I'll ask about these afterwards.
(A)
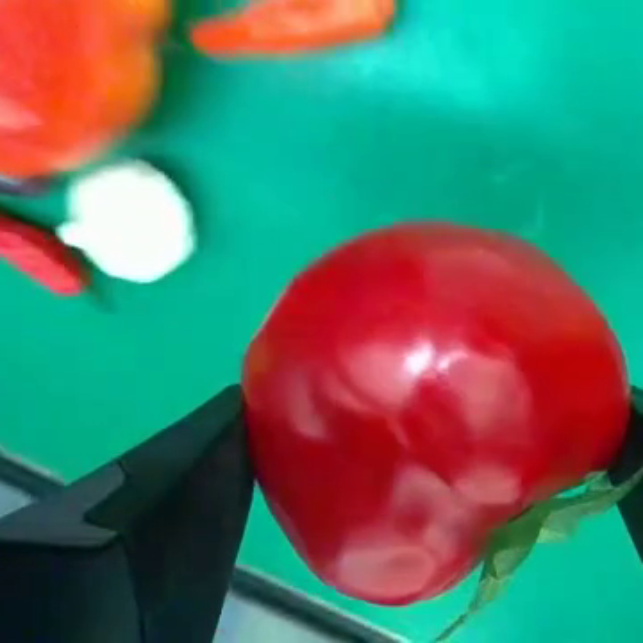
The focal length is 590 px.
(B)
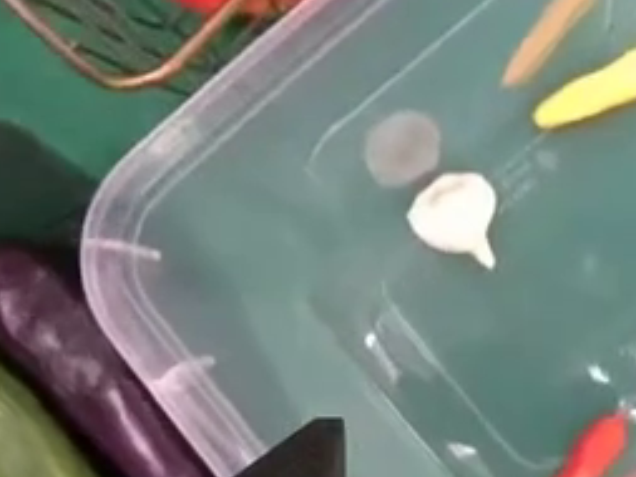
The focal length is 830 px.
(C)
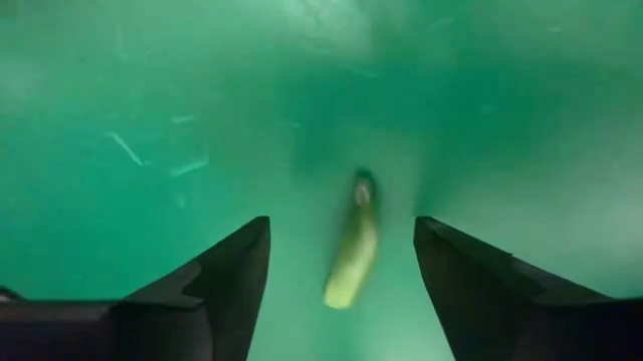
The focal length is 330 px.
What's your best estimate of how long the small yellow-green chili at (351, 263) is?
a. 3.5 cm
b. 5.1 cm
b. 5.1 cm
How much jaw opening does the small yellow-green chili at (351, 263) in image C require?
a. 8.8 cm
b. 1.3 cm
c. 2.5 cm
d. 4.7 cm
b. 1.3 cm
